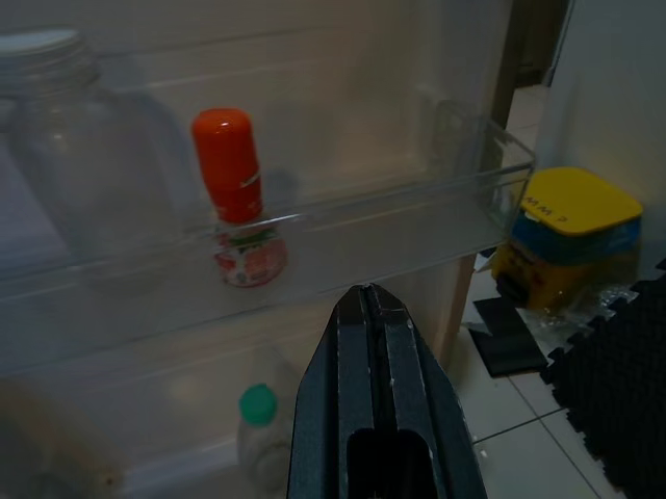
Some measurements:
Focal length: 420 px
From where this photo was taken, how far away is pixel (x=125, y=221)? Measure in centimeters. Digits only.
20.3
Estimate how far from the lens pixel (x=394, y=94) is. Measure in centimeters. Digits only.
29.6
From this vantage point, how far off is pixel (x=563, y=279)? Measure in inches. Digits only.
37.3
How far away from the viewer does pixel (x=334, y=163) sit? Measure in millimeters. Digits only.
305
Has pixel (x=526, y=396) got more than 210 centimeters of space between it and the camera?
no
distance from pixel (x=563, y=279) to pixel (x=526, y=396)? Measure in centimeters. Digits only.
28.0
